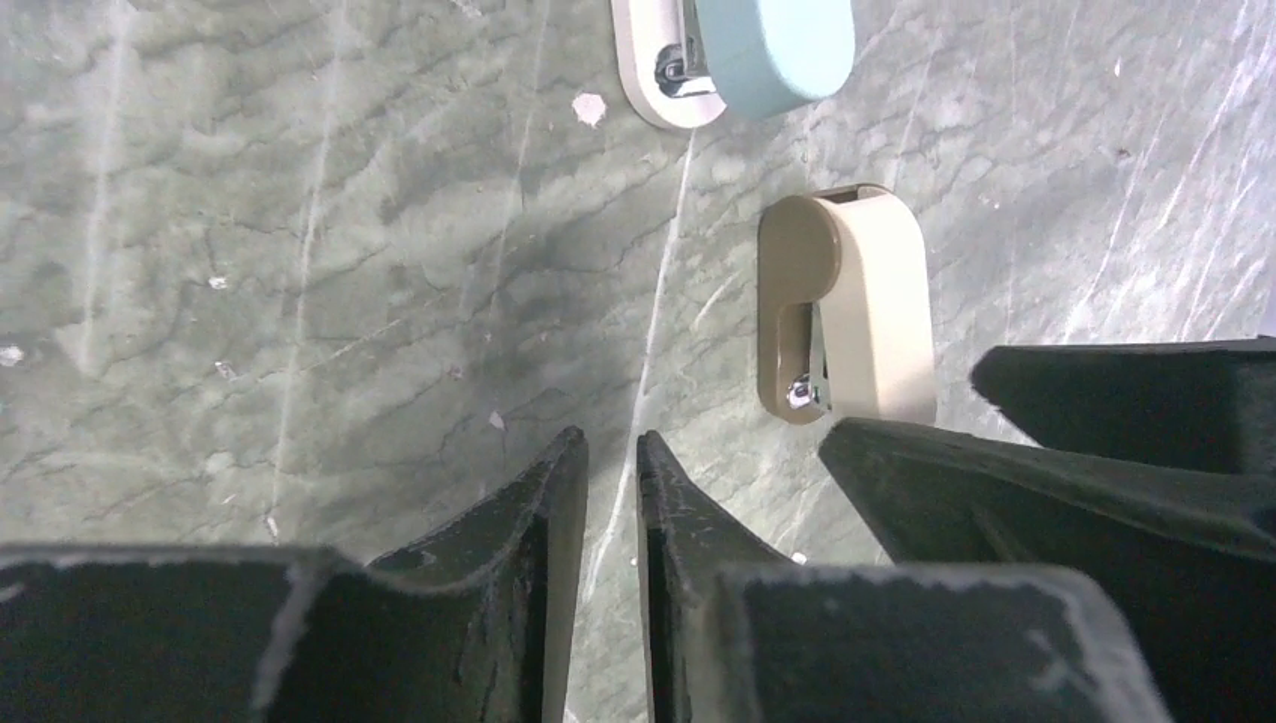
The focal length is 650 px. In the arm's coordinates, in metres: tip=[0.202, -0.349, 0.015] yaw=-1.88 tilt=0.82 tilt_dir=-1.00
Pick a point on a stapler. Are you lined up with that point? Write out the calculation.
Stapler: pixel (756, 56)
Going straight down, the gripper lands at: (589, 428)
Gap right in the image ≈ 0.008 m
Gap up in the image ≈ 0.078 m
Image right, in the arm's axes = (cos(yaw), sin(yaw)) = (cos(-1.88), sin(-1.88)) = (-0.304, -0.953)
Image up, in the arm's axes = (-sin(yaw), cos(yaw)) = (0.953, -0.304)
Move = gap right × image right + gap up × image up = 0.008 × (-0.304, -0.953) + 0.078 × (0.953, -0.304) = (0.072, -0.031) m
Target = tip + move = (0.202, -0.349) + (0.072, -0.031) = (0.274, -0.380) m
Length of the move = √(0.072² + (-0.031)²) = 0.078 m
Lined up (within 0.02 m)? 0.078 ≥ 0.02, so no
